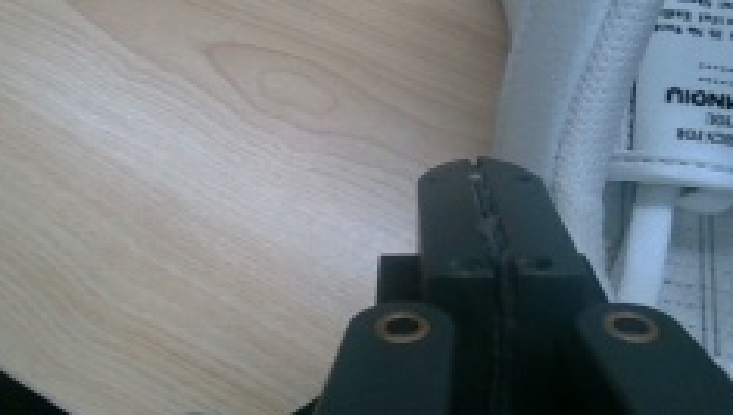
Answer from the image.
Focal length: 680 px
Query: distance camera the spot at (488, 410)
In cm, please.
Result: 8.0cm
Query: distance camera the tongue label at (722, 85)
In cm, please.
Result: 14.1cm
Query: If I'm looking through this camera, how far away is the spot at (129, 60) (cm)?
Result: 21.2cm
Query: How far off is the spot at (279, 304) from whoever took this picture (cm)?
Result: 18.2cm
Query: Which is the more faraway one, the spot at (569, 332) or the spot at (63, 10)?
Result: the spot at (63, 10)
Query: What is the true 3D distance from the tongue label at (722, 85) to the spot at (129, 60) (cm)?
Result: 16.7cm
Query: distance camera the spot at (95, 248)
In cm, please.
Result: 19.0cm
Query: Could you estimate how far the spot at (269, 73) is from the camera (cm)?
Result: 20.9cm
